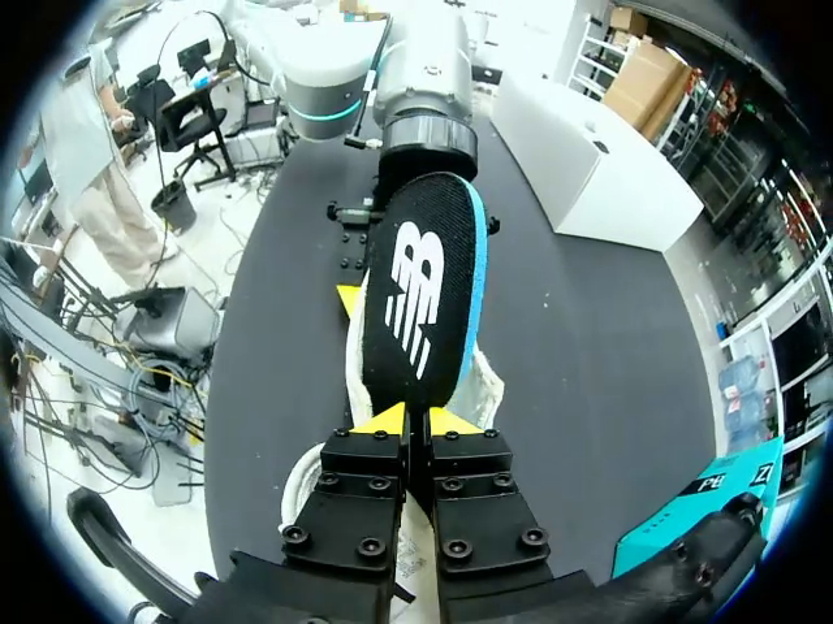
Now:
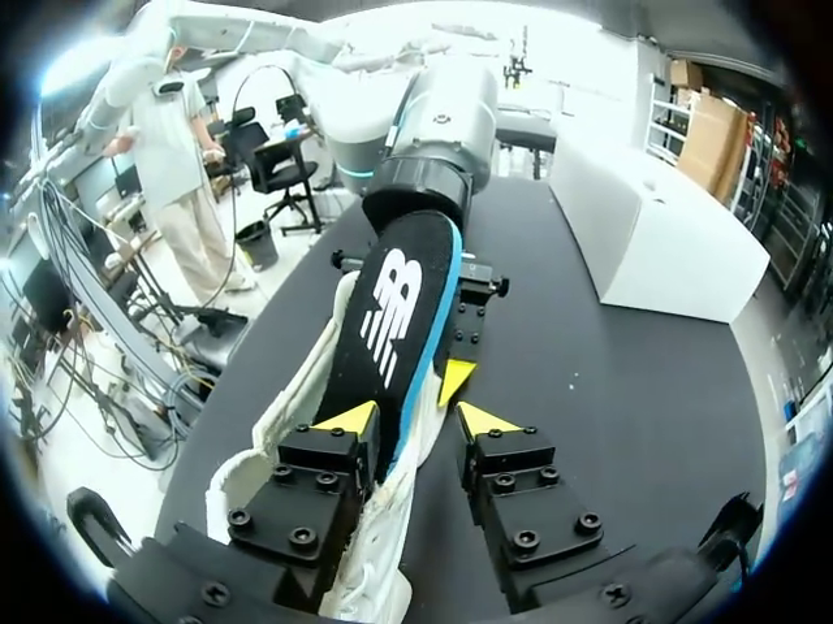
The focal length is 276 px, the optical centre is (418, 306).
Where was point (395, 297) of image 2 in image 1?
moved
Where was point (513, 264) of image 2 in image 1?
hidden
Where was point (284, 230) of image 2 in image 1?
[197, 185]
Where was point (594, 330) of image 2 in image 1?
[554, 259]
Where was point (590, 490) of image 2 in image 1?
[576, 390]
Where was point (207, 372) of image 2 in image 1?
[157, 359]
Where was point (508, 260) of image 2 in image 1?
hidden
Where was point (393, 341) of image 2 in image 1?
moved
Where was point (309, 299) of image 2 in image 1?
[281, 256]
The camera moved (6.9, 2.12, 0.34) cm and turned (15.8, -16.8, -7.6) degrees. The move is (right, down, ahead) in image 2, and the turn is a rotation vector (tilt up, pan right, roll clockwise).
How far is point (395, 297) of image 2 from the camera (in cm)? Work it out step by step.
In image 1: it moved, so can't triangulate
Depth ≈ 12.2 cm
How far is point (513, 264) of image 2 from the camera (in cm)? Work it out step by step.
In image 1: hidden, so can't triangulate
Depth ≈ 33.5 cm
